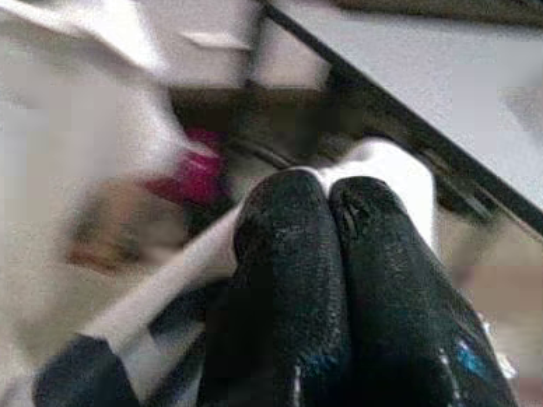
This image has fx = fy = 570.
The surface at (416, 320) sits 62 millimetres from the camera.
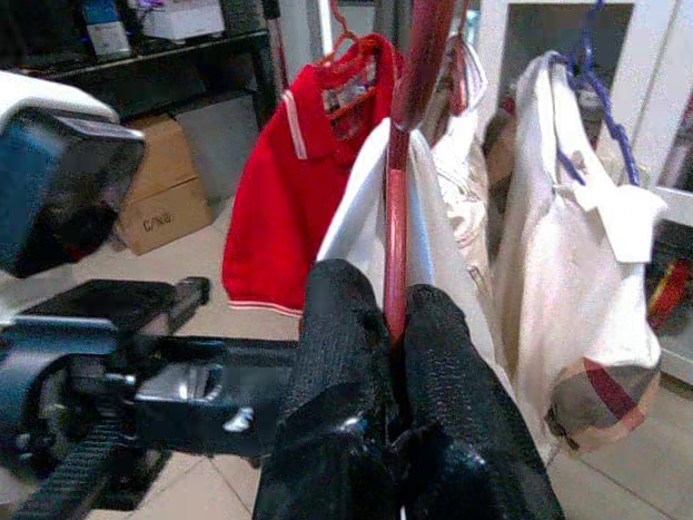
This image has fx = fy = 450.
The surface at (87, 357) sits 113 millimetres from the camera.
